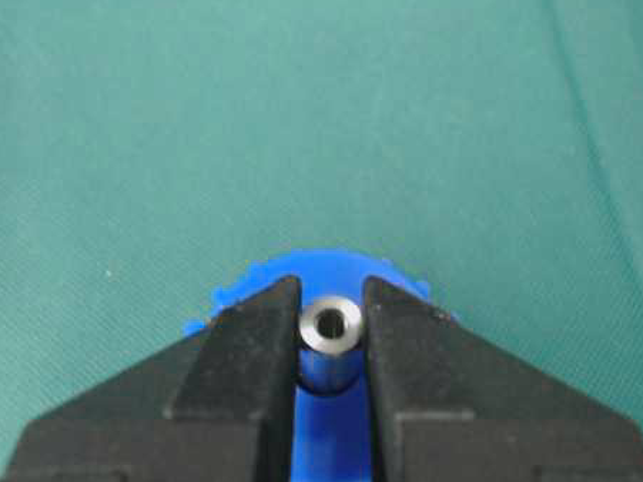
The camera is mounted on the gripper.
The shaft at (x=330, y=330) — depth in centimeters?
14.6 cm
Guess how far the point at (x=638, y=23) is from the lens. In centimeters, please.
27.3 cm
depth from camera for the point at (x=375, y=277)
In centimeters, please.
14.8 cm
